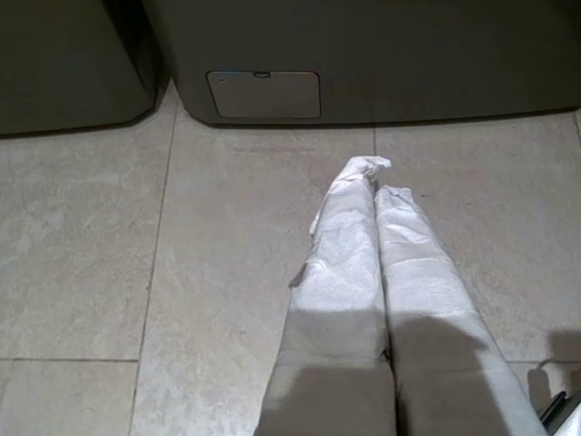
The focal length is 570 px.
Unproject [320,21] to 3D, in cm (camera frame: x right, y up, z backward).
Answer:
(3.8, 24.5, -71.1)

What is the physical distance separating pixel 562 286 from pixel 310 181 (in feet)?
1.312

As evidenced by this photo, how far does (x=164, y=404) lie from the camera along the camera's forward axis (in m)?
0.752

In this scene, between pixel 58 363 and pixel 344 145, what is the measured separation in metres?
0.526

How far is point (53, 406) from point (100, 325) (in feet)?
0.390

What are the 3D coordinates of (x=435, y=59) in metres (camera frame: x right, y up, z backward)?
(0.199, 0.216, -0.770)

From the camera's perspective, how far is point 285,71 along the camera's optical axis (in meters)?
0.796

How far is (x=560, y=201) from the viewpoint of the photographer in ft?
2.756

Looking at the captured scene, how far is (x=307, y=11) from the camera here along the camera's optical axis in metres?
0.697

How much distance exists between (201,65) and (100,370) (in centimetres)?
43.7

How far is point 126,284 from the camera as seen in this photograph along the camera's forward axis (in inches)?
32.68

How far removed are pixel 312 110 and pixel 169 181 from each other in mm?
249

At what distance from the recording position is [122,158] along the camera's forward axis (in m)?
0.924

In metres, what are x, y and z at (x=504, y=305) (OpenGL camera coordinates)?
(0.300, -0.123, -0.780)

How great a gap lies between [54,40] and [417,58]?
47.9 cm

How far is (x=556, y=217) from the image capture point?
0.829 m

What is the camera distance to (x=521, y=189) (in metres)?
0.855

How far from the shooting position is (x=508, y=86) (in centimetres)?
82.5
